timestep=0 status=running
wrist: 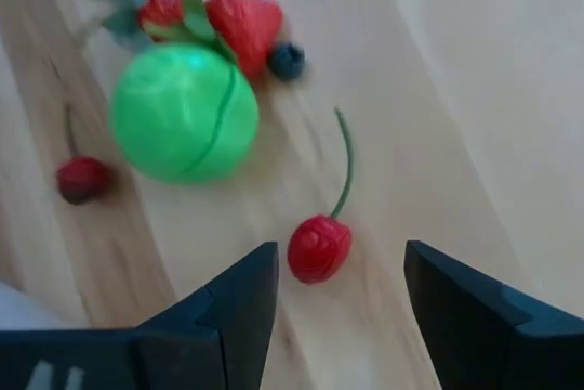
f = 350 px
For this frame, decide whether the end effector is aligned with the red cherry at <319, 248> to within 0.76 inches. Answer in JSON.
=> {"estimate": true}
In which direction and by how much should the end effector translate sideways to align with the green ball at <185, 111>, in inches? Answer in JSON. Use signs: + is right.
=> {"right_in": -2.0}
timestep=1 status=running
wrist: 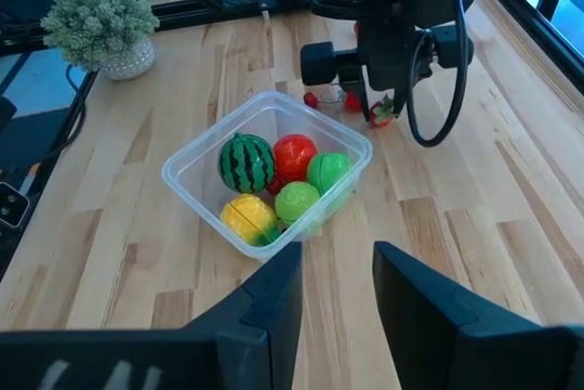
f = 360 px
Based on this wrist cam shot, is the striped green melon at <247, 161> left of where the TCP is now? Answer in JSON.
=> {"estimate": true}
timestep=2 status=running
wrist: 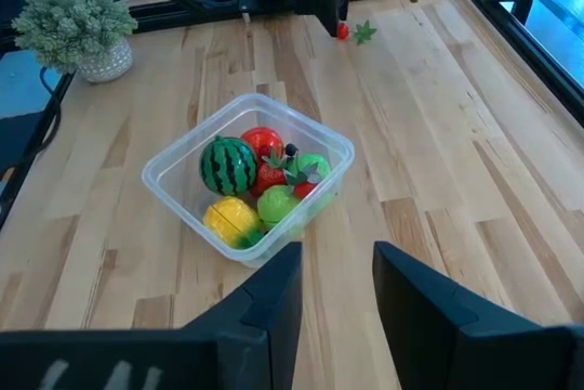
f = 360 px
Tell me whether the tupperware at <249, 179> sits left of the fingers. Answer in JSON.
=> {"estimate": true}
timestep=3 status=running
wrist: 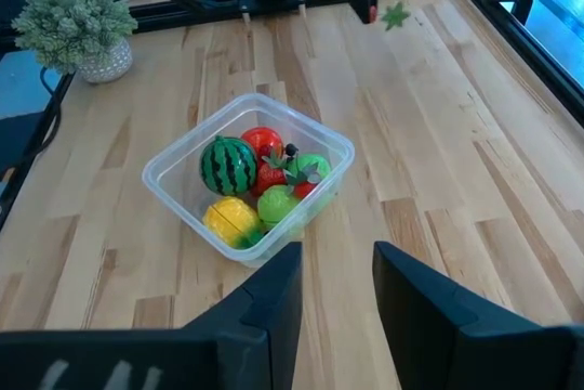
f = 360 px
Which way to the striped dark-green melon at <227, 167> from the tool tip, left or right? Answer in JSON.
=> {"estimate": "left"}
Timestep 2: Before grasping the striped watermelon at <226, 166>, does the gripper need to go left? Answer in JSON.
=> {"estimate": true}
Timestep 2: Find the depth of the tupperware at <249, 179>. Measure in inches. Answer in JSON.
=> {"estimate_in": 14.9}
